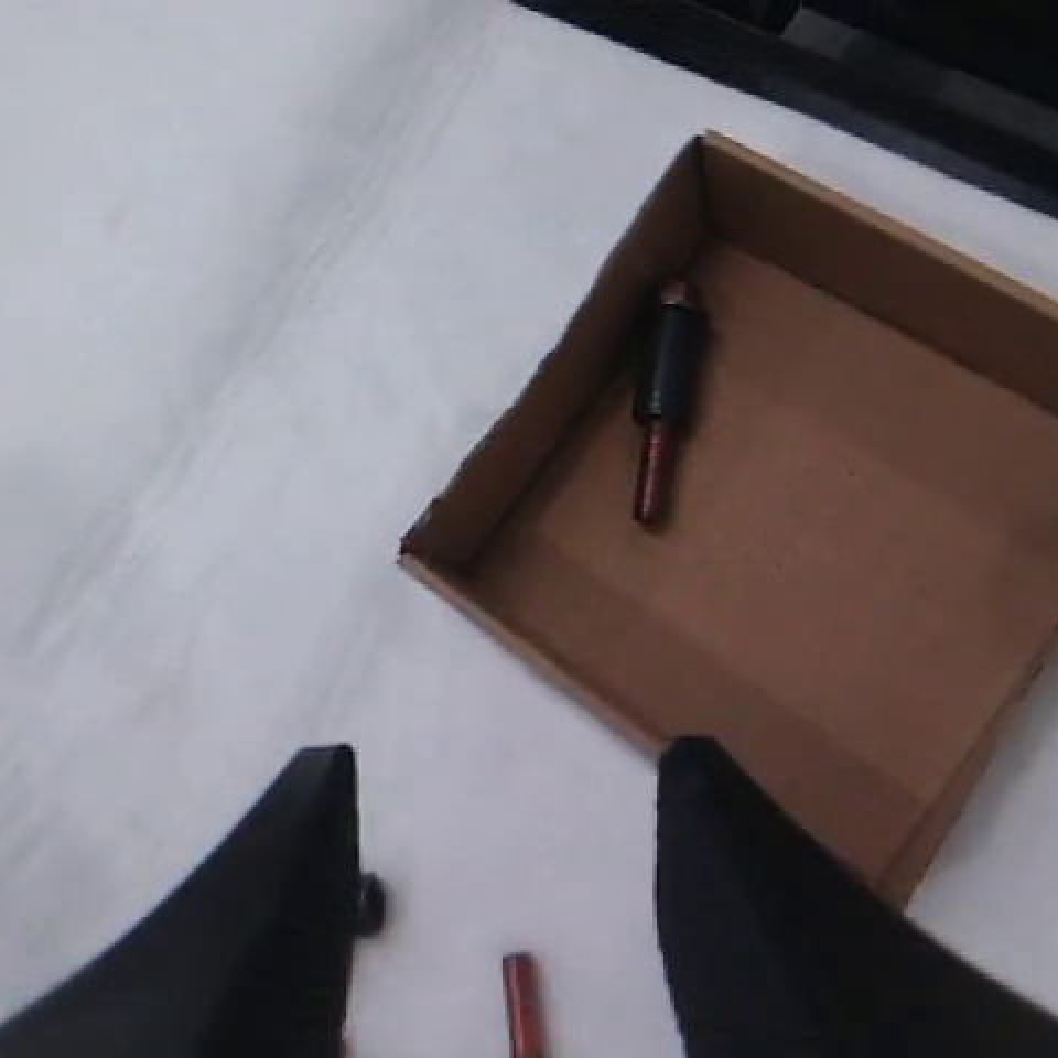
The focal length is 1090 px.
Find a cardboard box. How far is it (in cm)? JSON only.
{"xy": [933, 461], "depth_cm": 32.6}
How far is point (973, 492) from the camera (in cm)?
32.1
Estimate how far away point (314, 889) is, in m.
0.097
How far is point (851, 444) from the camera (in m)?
0.333
